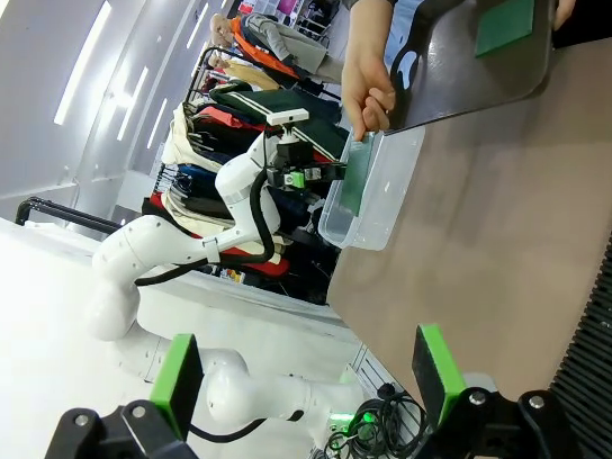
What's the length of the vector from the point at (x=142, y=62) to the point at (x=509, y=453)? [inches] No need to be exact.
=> About 224 in, straight-line.
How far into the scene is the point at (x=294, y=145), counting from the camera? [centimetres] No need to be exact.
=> The point at (x=294, y=145) sits about 72 cm away.
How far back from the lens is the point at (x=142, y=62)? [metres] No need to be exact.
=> Its depth is about 4.80 m.
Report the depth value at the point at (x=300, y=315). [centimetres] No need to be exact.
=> I'd estimate 226 cm.
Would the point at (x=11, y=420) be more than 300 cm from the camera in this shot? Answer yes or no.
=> No.
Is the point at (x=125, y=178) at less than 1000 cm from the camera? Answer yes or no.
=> Yes.
